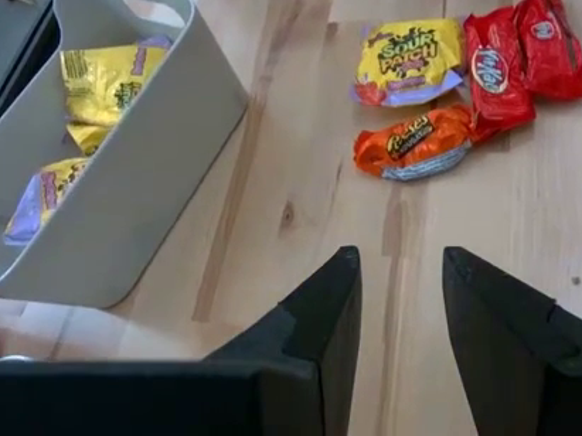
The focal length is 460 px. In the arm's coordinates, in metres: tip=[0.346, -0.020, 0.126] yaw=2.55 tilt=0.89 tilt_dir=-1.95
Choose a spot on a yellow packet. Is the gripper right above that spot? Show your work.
Yellow packet: pixel (411, 61)
Going straight down, the gripper lands at: (451, 354)
Offset right in the picture ~ -0.006 m
Offset up in the picture ~ 0.172 m
Picture right, in the arm's axes = (cos(yaw), sin(yaw)) = (cos(2.55), sin(2.55)) = (-0.830, 0.558)
Picture up, in the arm's axes = (-sin(yaw), cos(yaw)) = (-0.558, -0.830)
Move = offset right * picture right + offset up * picture up = -0.006 * (-0.830, 0.558) + 0.172 * (-0.558, -0.830) = (-0.091, -0.146) m
New position = tip + move = (0.346, -0.020) + (-0.091, -0.146) = (0.255, -0.166) m
Distance to move = sqrt((-0.091)**2 + (-0.146)**2) = 0.172 m
Lined up (within 0.02 m)? 0.172 >= 0.02, so no
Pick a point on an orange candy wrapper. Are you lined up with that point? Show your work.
Orange candy wrapper: pixel (408, 152)
Going straight down, the gripper lands at: (451, 354)
Offset right in the picture ~ -0.012 m
Offset up in the picture ~ 0.105 m
Picture right, in the arm's axes = (cos(yaw), sin(yaw)) = (cos(2.55), sin(2.55)) = (-0.830, 0.558)
Picture up, in the arm's axes = (-sin(yaw), cos(yaw)) = (-0.558, -0.830)
Move = offset right * picture right + offset up * picture up = -0.012 * (-0.830, 0.558) + 0.105 * (-0.558, -0.830) = (-0.049, -0.094) m
New position = tip + move = (0.346, -0.020) + (-0.049, -0.094) = (0.297, -0.114) m
Distance to move = sqrt((-0.049)**2 + (-0.094)**2) = 0.106 m
Lined up (within 0.02 m)? 0.106 >= 0.02, so no
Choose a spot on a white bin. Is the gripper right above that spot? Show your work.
White bin: pixel (81, 264)
Going straight down, the gripper lands at: (451, 354)
Offset right in the picture ~ -0.187 m
Offset up in the picture ~ 0.048 m
Picture right, in the arm's axes = (cos(yaw), sin(yaw)) = (cos(2.55), sin(2.55)) = (-0.830, 0.558)
Picture up, in the arm's axes = (-sin(yaw), cos(yaw)) = (-0.558, -0.830)
Move = offset right * picture right + offset up * picture up = -0.187 * (-0.830, 0.558) + 0.048 * (-0.558, -0.830) = (0.128, -0.144) m
New position = tip + move = (0.346, -0.020) + (0.128, -0.144) = (0.474, -0.164) m
Distance to move = sqrt(0.128**2 + (-0.144)**2) = 0.193 m
Lined up (within 0.02 m)? 0.193 >= 0.02, so no
